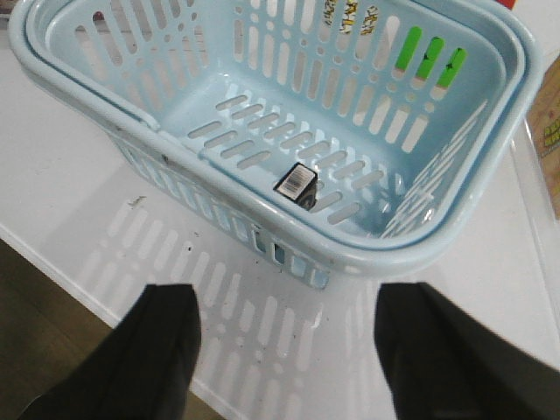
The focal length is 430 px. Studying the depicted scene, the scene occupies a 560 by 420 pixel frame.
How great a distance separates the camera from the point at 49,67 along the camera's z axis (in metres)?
0.261

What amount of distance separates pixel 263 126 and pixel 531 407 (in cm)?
42.2

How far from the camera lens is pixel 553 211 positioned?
1.444 ft

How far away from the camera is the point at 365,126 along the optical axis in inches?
17.24

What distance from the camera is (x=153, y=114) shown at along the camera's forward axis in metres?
0.436

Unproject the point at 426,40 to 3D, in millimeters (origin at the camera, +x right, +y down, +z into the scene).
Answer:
(115, -123, 335)

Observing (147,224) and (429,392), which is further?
(147,224)

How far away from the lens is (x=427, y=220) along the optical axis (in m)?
0.227

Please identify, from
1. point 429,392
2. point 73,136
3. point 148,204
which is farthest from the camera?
point 73,136

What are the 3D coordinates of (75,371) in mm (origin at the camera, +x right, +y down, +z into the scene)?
(-38, 32, 81)

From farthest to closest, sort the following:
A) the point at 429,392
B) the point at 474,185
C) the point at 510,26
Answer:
1. the point at 510,26
2. the point at 474,185
3. the point at 429,392

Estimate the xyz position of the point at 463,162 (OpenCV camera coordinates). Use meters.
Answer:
(0.105, -0.021, 0.245)

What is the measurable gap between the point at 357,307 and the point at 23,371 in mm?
1005

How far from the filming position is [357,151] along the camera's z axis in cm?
45.6

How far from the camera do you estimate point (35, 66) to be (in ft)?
0.859

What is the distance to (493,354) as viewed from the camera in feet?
0.256

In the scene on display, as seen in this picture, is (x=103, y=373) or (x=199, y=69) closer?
(x=103, y=373)

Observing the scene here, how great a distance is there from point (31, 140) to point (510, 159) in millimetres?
509

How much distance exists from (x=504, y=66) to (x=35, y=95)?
463 mm

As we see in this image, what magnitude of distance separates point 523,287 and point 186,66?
1.284 feet

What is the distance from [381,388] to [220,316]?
0.487 ft

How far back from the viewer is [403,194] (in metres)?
0.428

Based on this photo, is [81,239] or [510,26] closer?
[510,26]
